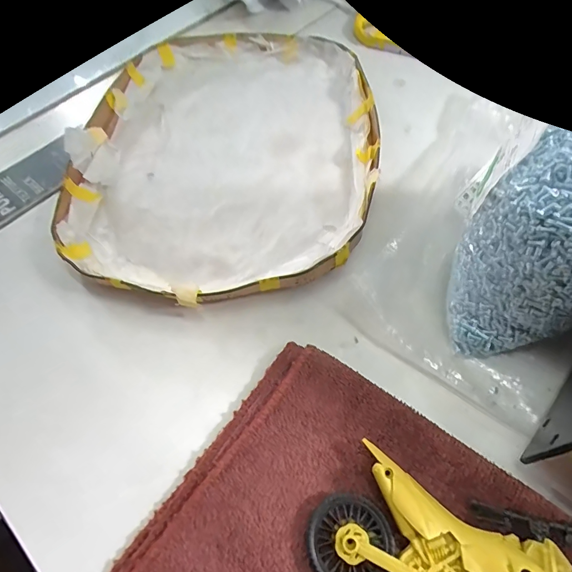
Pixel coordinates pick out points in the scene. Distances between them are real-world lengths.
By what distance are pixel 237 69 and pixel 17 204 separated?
0.794ft

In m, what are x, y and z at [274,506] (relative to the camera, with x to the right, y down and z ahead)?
(-0.006, 0.107, 0.187)

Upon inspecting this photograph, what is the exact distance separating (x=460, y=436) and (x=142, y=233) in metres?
0.248

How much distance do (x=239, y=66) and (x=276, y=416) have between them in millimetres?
349

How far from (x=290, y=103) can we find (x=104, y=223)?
0.200 m

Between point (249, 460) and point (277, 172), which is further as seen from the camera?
point (277, 172)

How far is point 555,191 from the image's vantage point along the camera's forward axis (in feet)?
0.516

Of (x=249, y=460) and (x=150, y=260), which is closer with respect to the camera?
(x=249, y=460)

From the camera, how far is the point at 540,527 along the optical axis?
0.162 m

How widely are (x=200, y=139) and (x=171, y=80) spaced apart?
0.363ft

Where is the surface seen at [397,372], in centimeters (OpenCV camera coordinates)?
(6.4, 5.0, 22.1)

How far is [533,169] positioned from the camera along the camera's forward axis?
6.49 inches

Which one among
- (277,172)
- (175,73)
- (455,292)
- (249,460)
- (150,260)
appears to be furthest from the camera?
(175,73)

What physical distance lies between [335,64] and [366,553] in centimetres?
38.6

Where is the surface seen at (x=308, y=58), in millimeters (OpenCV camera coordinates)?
(22, -225, 380)

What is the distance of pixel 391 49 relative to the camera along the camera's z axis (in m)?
0.391

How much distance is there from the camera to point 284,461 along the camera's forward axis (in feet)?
0.651

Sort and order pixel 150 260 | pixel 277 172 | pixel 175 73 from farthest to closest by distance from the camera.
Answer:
pixel 175 73 > pixel 277 172 > pixel 150 260

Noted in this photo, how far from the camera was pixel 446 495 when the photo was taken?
0.185 m

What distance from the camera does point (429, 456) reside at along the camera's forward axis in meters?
0.192

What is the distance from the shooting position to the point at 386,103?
351 mm

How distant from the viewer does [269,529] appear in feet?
0.599

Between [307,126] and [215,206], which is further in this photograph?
[307,126]
